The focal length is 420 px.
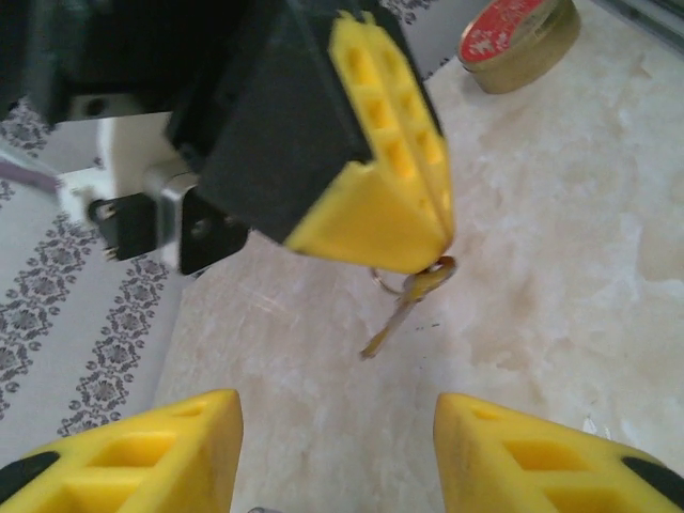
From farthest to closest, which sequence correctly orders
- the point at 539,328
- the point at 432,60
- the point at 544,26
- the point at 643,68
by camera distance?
the point at 432,60 > the point at 544,26 > the point at 643,68 > the point at 539,328

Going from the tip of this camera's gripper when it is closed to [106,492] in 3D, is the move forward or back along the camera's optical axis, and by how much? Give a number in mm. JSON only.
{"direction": "back", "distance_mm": 34}

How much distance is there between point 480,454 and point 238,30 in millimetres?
106

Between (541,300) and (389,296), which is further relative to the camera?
(389,296)

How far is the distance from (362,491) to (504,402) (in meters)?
0.12

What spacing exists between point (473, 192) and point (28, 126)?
652 mm

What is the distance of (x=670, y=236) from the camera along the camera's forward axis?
22.3 centimetres

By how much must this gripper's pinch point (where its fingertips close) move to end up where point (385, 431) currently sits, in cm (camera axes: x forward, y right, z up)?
(20.3, 3.5, -8.7)

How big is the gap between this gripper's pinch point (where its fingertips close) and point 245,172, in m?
0.06

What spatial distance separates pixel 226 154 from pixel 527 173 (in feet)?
0.90

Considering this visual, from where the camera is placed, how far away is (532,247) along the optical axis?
11.16 inches

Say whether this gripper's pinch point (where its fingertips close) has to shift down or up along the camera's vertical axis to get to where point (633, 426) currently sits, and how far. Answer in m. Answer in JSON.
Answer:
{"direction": "down", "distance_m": 0.044}

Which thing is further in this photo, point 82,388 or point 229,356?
point 82,388

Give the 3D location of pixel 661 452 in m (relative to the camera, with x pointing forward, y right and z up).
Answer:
(0.184, 0.144, -0.085)

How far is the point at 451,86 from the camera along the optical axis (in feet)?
1.49

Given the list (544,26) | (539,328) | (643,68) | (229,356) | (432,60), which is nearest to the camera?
(539,328)

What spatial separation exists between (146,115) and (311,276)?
33.9 centimetres

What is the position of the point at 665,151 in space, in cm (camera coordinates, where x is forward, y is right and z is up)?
(24.8, 19.7, 6.5)

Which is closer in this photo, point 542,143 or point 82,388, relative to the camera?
point 542,143

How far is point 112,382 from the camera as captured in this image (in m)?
0.62

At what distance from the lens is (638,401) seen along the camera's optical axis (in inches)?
7.81

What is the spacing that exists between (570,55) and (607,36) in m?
0.03

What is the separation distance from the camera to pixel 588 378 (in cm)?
21.9

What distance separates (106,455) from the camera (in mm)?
67

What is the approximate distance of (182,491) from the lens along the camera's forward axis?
6.2 cm

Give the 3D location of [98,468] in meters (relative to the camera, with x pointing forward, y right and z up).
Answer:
(0.061, -0.034, -0.030)

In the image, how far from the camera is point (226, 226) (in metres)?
0.18
